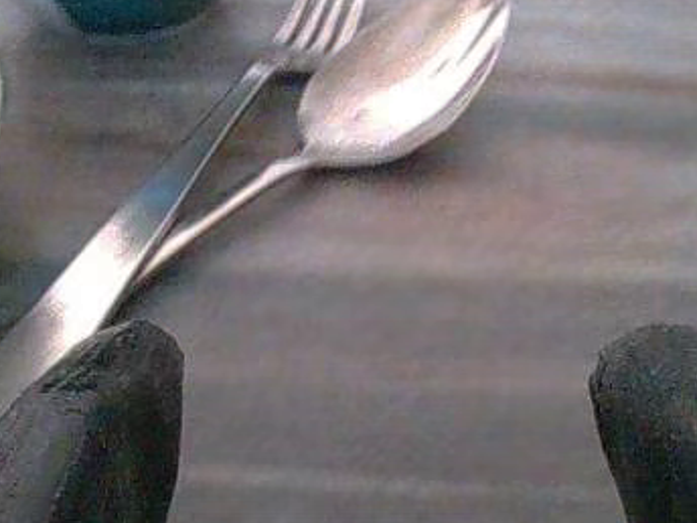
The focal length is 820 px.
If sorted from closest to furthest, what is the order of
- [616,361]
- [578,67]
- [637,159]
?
[616,361], [637,159], [578,67]

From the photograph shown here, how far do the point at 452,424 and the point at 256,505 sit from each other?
1.40 inches

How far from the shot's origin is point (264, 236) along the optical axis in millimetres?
170

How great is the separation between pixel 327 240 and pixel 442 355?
3.8cm

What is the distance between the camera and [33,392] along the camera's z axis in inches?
3.03

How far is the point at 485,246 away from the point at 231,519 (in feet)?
0.262

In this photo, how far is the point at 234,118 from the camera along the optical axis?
194mm

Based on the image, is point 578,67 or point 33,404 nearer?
point 33,404

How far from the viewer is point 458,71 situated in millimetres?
196

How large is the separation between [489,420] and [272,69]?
0.117m

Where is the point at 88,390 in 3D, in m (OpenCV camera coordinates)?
(-0.026, 0.012, 0.078)

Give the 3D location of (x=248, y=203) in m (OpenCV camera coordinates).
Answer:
(-0.022, -0.013, 0.177)

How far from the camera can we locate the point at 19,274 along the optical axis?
0.517ft

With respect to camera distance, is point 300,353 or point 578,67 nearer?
point 300,353

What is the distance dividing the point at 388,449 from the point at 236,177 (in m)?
0.079

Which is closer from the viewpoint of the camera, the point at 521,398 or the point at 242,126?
the point at 521,398

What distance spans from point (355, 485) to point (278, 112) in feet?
0.357

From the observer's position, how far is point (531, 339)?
15.0 cm

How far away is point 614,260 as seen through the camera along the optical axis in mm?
168

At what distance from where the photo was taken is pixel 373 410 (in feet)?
0.448

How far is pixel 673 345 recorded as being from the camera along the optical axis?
0.093 meters

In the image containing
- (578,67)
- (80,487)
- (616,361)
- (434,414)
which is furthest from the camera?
(578,67)

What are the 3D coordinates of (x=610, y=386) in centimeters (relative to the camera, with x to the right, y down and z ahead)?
(3.2, 1.5, 9.9)
